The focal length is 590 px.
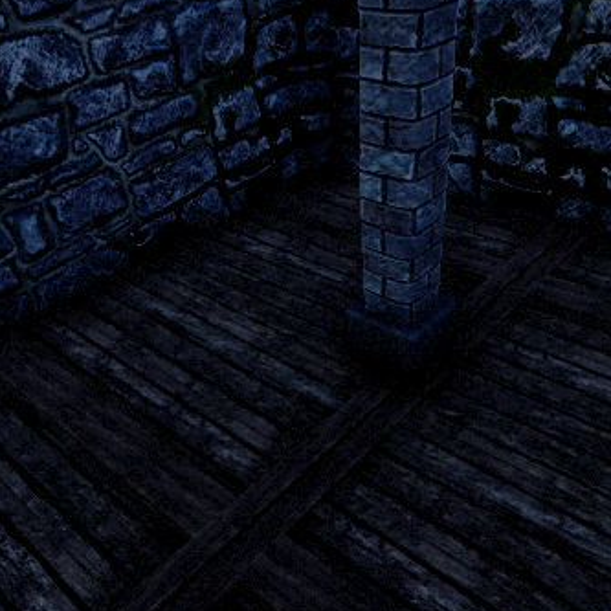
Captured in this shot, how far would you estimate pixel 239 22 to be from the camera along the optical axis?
541cm

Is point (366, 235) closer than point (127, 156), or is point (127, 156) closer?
point (366, 235)

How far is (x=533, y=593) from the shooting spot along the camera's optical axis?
2.51 m

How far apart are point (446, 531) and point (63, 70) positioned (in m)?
4.00

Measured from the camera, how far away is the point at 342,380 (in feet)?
12.5

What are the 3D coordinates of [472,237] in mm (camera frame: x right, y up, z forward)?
(1480, 566, 5230)

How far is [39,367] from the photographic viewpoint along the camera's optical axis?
414 cm

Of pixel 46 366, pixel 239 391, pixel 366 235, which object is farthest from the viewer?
pixel 46 366

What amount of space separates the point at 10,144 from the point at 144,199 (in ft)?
3.83

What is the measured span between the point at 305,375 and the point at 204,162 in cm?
261

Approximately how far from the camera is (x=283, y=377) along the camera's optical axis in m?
3.89

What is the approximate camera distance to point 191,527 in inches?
115

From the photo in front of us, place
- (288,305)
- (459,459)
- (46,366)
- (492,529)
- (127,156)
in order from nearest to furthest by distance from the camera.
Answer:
(492,529) → (459,459) → (46,366) → (288,305) → (127,156)

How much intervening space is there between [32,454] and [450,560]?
250 centimetres

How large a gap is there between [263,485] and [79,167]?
2.98 meters

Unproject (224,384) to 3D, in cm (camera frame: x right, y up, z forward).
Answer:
(-53, -54, 388)

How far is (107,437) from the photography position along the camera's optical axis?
138 inches

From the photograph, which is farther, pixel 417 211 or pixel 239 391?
pixel 239 391

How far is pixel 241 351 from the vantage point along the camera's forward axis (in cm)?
416

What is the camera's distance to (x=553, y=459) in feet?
10.3

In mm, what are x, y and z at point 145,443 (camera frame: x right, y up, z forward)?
(-944, -835, 3444)

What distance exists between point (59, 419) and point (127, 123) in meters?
2.46

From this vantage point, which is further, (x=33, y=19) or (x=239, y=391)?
(x=33, y=19)
